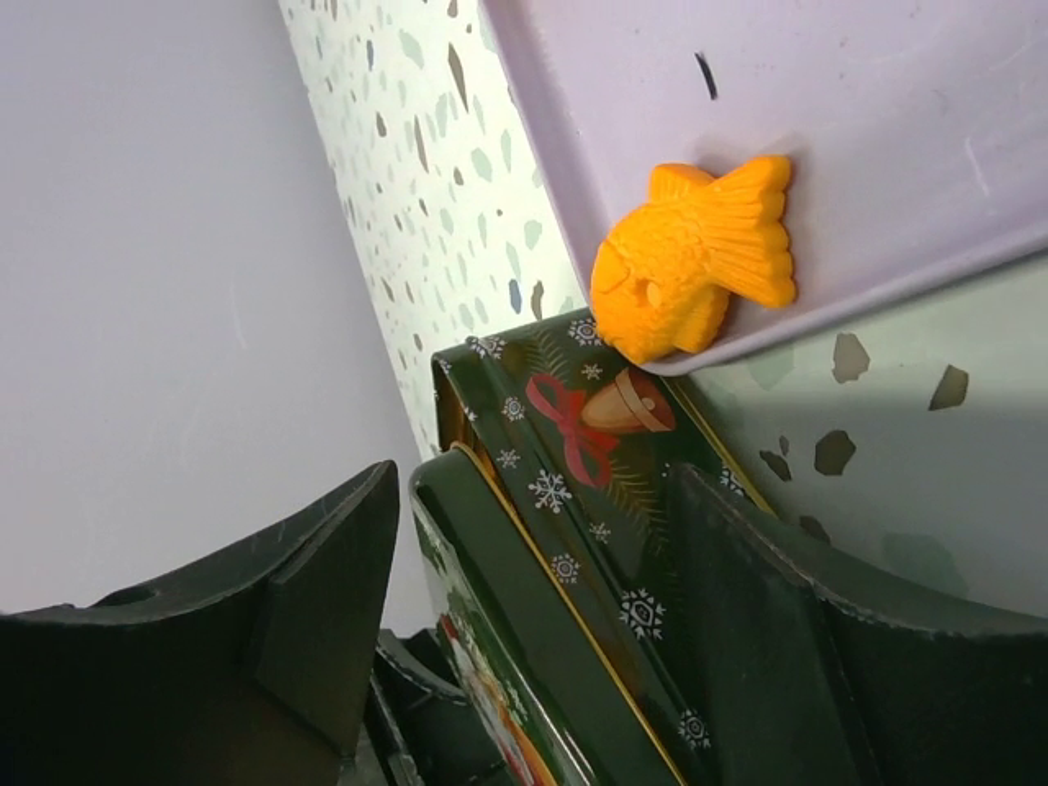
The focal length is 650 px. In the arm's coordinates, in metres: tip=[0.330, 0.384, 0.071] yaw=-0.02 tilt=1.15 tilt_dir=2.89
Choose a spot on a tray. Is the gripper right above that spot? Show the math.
Tray: pixel (904, 105)
Going straight down, the gripper lands at: (530, 480)
Error right in the picture ≈ 0.024 m
Error up in the picture ≈ 0.082 m
Picture right, in the arm's axes = (cos(yaw), sin(yaw)) = (cos(-0.02), sin(-0.02)) = (1.000, -0.020)
Picture up, in the arm's axes = (-sin(yaw), cos(yaw)) = (0.020, 1.000)
Move = error right × picture right + error up × picture up = 0.024 × (1.000, -0.020) + 0.082 × (0.020, 1.000) = (0.026, 0.082) m
Target = tip + move = (0.330, 0.384) + (0.026, 0.082) = (0.356, 0.466) m
Length of the move = √(0.026² + 0.082²) = 0.086 m
Lined up (within 0.02 m)? 0.086 ≥ 0.02, so no
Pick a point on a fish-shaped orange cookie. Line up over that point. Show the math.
Fish-shaped orange cookie: pixel (708, 238)
Going straight down, the gripper lands at: (530, 480)
Error right in the picture ≈ -0.001 m
Error up in the picture ≈ 0.052 m
Picture right, in the arm's axes = (cos(yaw), sin(yaw)) = (cos(-0.02), sin(-0.02)) = (1.000, -0.020)
Picture up, in the arm's axes = (-sin(yaw), cos(yaw)) = (0.020, 1.000)
Move = error right × picture right + error up × picture up = -0.001 × (1.000, -0.020) + 0.052 × (0.020, 1.000) = (0.000, 0.052) m
Target = tip + move = (0.330, 0.384) + (0.000, 0.052) = (0.330, 0.436) m
Length of the move = √(0.000² + 0.052²) = 0.052 m
Lined up before moving (within 0.02 m)? 0.052 ≥ 0.02, so no
